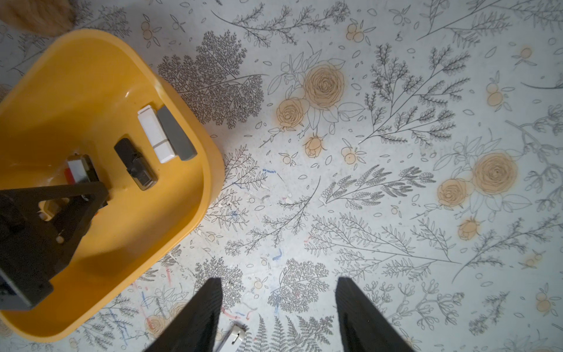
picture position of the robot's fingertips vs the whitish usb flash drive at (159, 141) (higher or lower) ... lower
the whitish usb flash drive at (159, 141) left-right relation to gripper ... left
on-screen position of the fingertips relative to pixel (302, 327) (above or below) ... above
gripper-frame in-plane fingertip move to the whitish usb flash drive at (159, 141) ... 12.4 centimetres left, 2.7 centimetres up
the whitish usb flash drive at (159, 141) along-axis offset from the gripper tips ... 13.2 centimetres
